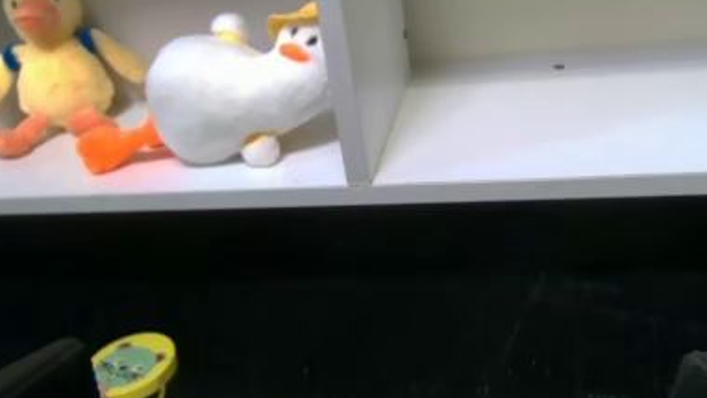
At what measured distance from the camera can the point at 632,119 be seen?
34.6 cm

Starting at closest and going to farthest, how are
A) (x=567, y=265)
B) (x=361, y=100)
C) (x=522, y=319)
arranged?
(x=361, y=100)
(x=522, y=319)
(x=567, y=265)

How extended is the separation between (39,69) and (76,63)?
0.078ft

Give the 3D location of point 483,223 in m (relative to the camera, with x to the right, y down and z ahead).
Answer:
(0.094, 0.017, 0.431)

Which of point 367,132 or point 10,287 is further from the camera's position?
point 10,287

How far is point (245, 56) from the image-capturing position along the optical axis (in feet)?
1.17

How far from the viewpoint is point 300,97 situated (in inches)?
13.87

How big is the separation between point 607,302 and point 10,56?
1.407 feet

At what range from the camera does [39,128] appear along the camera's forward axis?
43.3 centimetres

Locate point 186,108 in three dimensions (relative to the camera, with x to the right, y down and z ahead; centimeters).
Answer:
(-9.6, -5.3, 35.3)

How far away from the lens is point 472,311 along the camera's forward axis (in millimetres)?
356

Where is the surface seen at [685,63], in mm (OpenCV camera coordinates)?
(229, -93, 402)

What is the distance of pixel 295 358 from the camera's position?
0.35 metres

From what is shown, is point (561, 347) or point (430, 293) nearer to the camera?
point (561, 347)

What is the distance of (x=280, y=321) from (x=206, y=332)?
0.153 ft

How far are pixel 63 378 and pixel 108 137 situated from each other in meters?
0.32

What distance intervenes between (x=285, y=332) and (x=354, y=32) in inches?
7.13

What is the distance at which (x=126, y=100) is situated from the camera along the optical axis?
47.5 centimetres

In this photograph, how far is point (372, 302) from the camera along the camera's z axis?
380mm

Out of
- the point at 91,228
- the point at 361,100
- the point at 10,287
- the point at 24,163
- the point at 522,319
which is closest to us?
the point at 361,100

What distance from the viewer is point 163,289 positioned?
0.43 metres

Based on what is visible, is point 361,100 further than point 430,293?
No

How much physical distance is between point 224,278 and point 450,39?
0.816 ft
